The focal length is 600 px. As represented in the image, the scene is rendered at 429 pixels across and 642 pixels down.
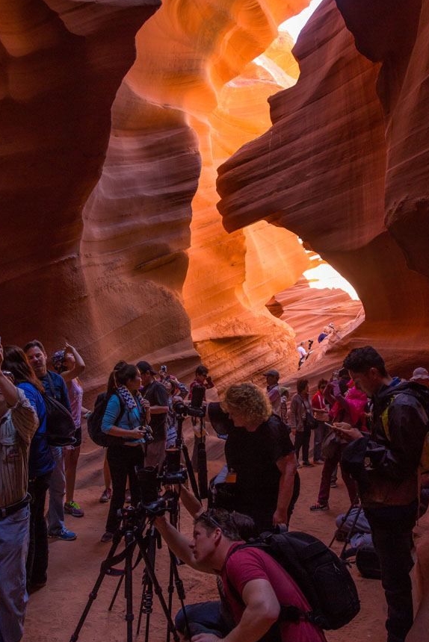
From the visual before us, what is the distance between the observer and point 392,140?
16.1 feet

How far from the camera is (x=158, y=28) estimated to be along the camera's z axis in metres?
12.6

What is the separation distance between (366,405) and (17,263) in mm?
5051

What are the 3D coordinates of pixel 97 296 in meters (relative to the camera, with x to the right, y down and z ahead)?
(-1.90, -0.39, 9.78)

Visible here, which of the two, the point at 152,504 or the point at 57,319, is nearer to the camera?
the point at 152,504

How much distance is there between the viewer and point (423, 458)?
2772 mm

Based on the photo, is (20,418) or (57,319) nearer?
(20,418)

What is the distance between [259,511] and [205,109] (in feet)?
40.4

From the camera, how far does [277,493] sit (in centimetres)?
330

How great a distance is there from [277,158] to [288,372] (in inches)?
254

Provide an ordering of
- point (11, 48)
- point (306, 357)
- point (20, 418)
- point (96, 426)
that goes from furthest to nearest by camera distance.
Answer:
point (306, 357), point (11, 48), point (96, 426), point (20, 418)

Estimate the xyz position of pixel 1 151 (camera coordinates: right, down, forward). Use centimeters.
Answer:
(-256, -204, 726)

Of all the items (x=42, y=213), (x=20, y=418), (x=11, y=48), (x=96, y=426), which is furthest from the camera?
(x=42, y=213)

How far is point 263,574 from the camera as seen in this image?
6.72 ft

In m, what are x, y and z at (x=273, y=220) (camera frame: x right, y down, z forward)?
(1.01, -1.70, 10.11)

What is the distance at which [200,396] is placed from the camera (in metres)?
4.02

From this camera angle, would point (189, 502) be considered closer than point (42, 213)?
Yes

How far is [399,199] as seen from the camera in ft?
13.8

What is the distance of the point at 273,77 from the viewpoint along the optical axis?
68.4 feet

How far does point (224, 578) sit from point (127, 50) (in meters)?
6.34

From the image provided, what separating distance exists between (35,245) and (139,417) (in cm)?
421

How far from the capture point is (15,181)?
7.48 metres

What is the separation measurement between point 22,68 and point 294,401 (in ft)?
16.9
